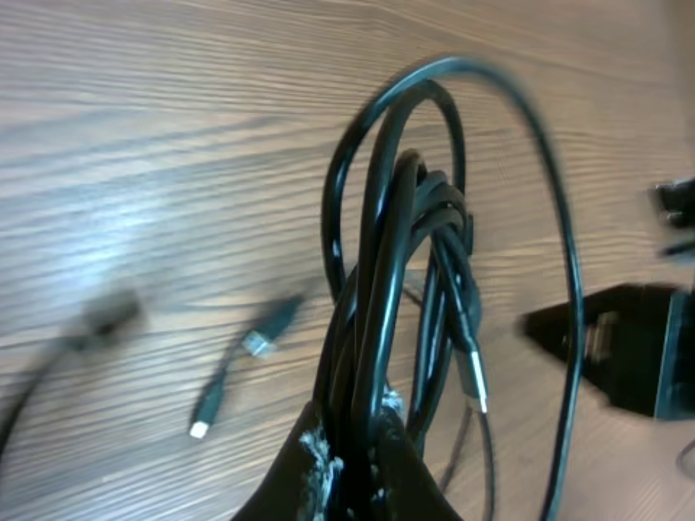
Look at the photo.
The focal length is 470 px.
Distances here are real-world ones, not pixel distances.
- what is distance between the spot at x=669, y=149 and the spot at x=627, y=475
- Roughly 49.4 cm in a straight line.
- Depth reading at the spot at x=691, y=335?
- The camera is 22.6 cm from the spot at x=691, y=335.
- Estimate the camera's range to the spot at x=627, y=475.
- That's 53.2 cm.
- Which is closer to where the photo was taken from, the spot at x=669, y=149 or the spot at x=177, y=120?
- Going with the spot at x=177, y=120.
- From the camera, how far is the spot at x=656, y=174?
- Looks like 67.7 cm.
